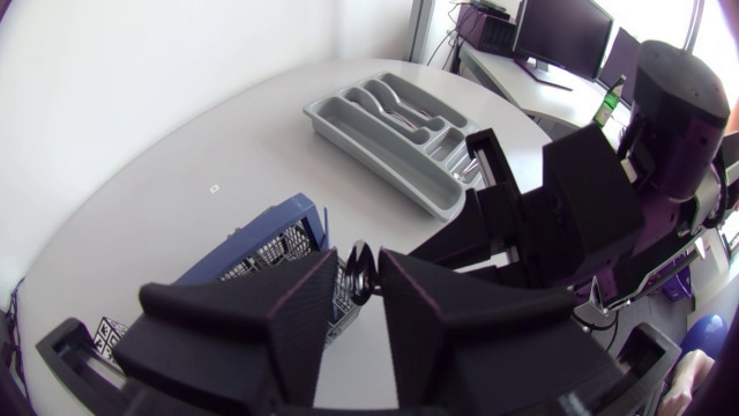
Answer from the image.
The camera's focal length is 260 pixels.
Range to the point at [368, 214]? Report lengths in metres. 0.434
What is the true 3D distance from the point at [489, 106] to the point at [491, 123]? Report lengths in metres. 0.093
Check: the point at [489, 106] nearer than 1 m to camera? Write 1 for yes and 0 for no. 1
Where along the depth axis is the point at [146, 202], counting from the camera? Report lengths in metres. 0.406
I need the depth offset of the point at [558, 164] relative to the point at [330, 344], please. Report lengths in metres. -0.216
